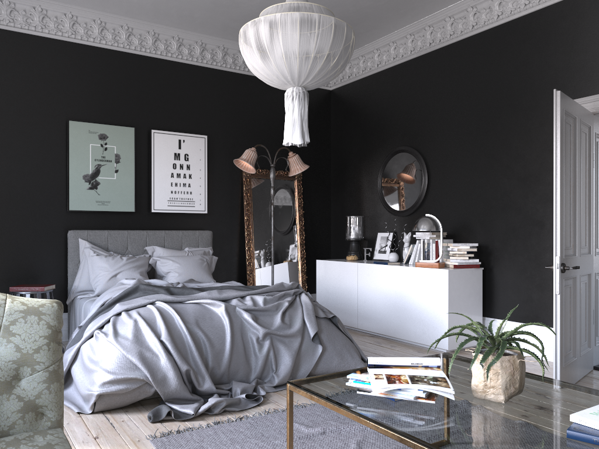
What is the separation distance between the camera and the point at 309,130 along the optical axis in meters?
7.98

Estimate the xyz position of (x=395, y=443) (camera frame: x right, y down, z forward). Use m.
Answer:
(0.57, 1.24, 3.09)

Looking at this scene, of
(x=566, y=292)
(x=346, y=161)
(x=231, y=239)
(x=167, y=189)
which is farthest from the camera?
(x=346, y=161)

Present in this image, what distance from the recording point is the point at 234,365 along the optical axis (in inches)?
162

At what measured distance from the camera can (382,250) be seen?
707 centimetres

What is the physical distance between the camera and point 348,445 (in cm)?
306

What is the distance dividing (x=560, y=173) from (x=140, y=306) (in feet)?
11.4

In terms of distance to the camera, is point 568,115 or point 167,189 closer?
point 568,115

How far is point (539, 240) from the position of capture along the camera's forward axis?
5241 millimetres

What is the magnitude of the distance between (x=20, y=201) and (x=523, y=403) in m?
5.60

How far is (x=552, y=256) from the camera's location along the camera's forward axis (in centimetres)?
512

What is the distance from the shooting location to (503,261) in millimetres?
5583

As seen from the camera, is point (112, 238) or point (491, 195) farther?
point (112, 238)

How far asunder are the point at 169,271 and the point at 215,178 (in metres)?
1.65

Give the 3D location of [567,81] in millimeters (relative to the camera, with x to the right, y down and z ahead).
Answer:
(2578, -1477, 4995)

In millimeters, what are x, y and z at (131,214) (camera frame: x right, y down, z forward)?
(-2110, -259, 6506)

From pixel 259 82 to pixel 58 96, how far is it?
2.72 m

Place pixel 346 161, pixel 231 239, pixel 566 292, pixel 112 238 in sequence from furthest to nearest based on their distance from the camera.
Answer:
pixel 346 161 > pixel 231 239 > pixel 112 238 > pixel 566 292

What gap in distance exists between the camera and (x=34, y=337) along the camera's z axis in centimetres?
225

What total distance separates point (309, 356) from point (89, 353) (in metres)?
1.76

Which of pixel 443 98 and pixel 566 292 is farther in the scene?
pixel 443 98

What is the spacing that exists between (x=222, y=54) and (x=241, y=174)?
5.41 feet

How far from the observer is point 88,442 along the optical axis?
313cm
